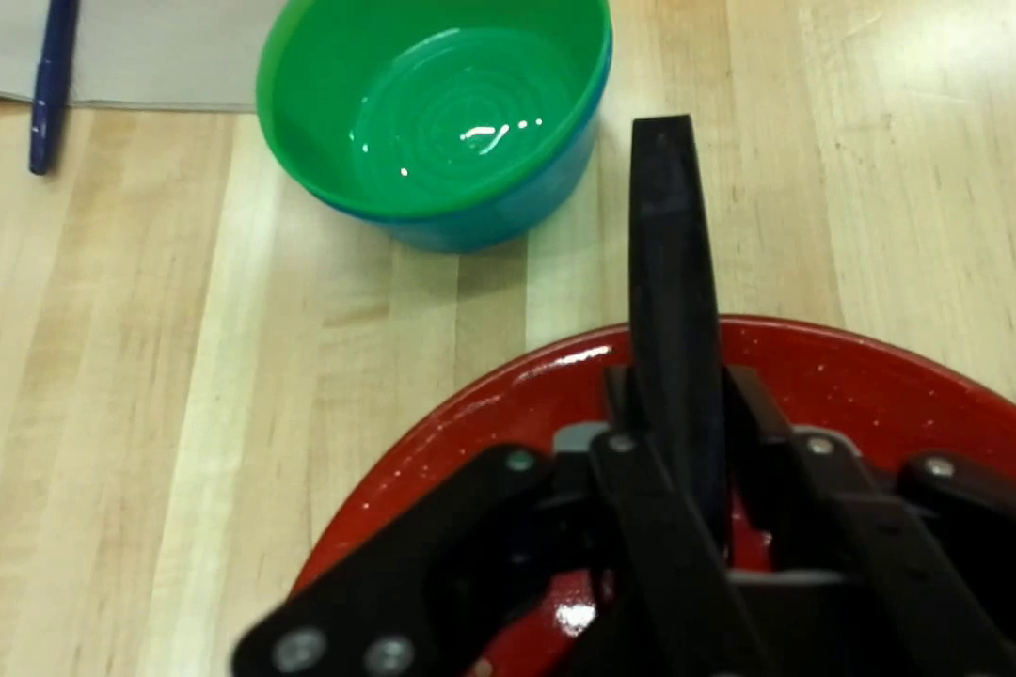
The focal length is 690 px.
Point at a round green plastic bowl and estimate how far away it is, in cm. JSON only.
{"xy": [464, 102], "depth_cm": 26.6}
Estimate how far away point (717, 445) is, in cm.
14.8
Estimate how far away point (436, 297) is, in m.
0.257
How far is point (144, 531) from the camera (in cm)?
25.0
